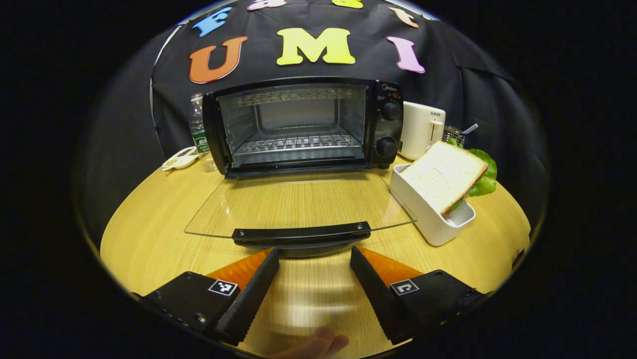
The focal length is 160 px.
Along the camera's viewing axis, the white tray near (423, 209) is 0.159 metres out.
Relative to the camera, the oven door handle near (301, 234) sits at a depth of 0.148 metres.
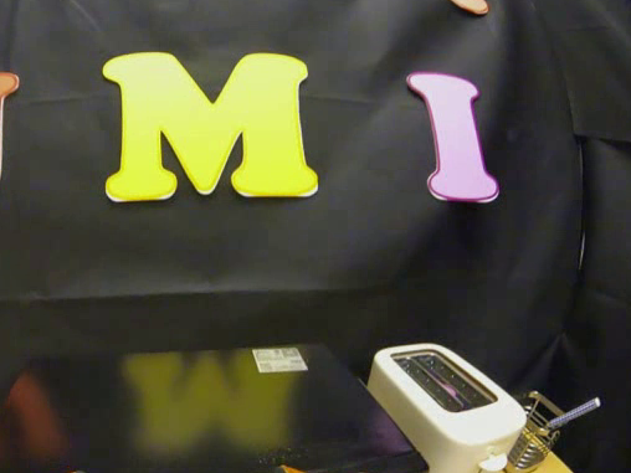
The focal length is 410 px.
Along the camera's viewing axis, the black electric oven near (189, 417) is 0.254 metres out.
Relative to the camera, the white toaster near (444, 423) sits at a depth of 0.334 metres.
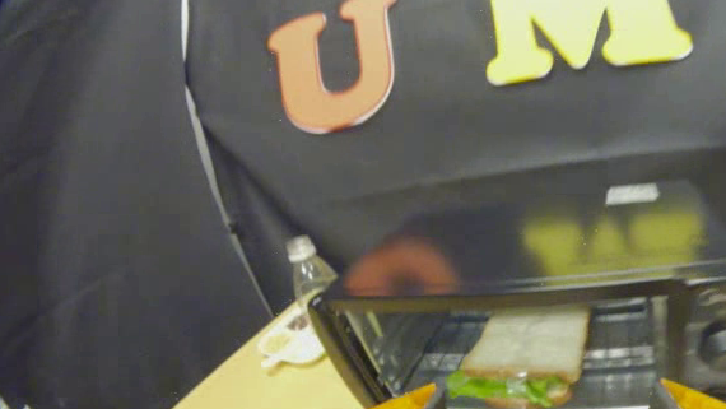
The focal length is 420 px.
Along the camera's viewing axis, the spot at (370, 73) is 0.732 metres out.
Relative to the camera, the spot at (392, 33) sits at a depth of 0.700 metres.
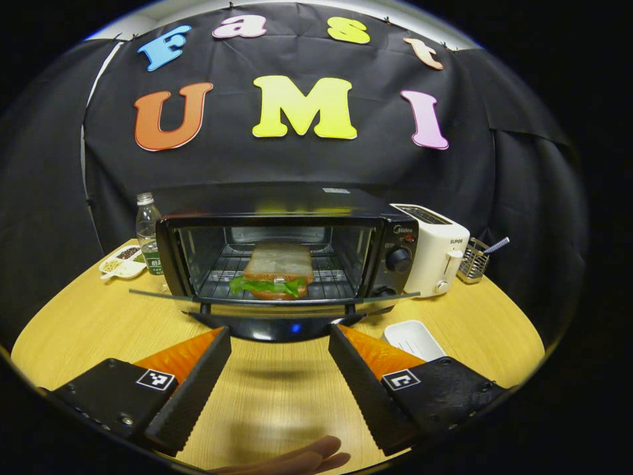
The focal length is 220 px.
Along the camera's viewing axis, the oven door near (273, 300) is 0.281 metres out.
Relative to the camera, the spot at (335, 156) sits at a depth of 0.638 metres.
